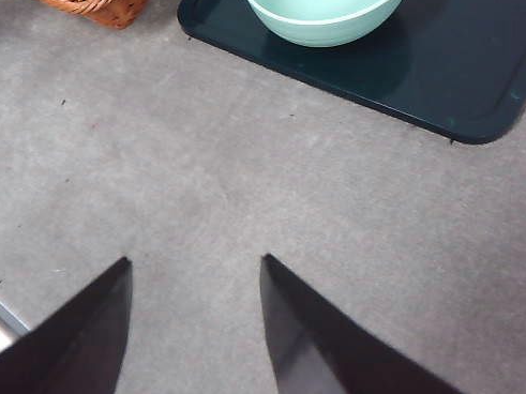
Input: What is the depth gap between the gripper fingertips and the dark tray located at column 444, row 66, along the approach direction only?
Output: around 8.7in
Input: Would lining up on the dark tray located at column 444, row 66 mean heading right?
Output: yes
